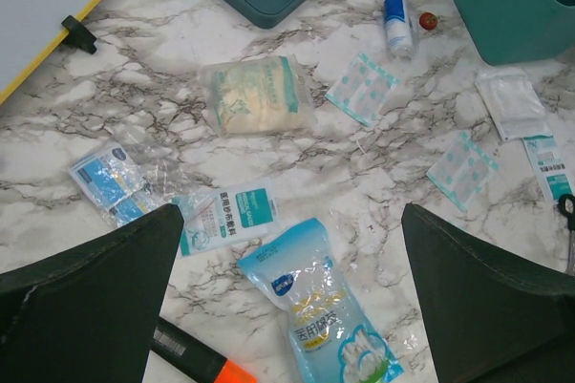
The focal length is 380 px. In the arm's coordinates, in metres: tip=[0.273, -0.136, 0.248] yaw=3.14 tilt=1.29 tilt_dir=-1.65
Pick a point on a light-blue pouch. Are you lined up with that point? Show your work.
Light-blue pouch: at (340, 351)
Going straight down, the gripper lands at: (245, 276)
Error right in the image ≈ 0.088 m
Error up in the image ≈ -0.064 m
Image right, in the arm's axes = (cos(yaw), sin(yaw)) = (cos(3.14), sin(3.14)) = (-1.000, 0.002)
Image up, in the arm's axes = (-sin(yaw), cos(yaw)) = (-0.002, -1.000)
Move = error right × image right + error up × image up = 0.088 × (-1.000, 0.002) + (-0.064) × (-0.002, -1.000) = (-0.088, 0.064) m
New position = tip + move = (0.273, -0.136) + (-0.088, 0.064) = (0.185, -0.072) m
Distance to move = √((-0.088)² + 0.064²) = 0.109 m
Lined up (within 0.02 m)? 0.109 ≥ 0.02, so no
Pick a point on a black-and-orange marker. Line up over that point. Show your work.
Black-and-orange marker: at (194, 358)
Going straight down, the gripper lands at: (245, 276)
Error right in the image ≈ -0.038 m
Error up in the image ≈ -0.068 m
Image right, in the arm's axes = (cos(yaw), sin(yaw)) = (cos(3.14), sin(3.14)) = (-1.000, 0.002)
Image up, in the arm's axes = (-sin(yaw), cos(yaw)) = (-0.002, -1.000)
Move = error right × image right + error up × image up = -0.038 × (-1.000, 0.002) + (-0.068) × (-0.002, -1.000) = (0.038, 0.068) m
New position = tip + move = (0.273, -0.136) + (0.038, 0.068) = (0.311, -0.068) m
Distance to move = √(0.038² + 0.068²) = 0.078 m
Lined up to begin with (within 0.02 m)? 0.078 ≥ 0.02, so no
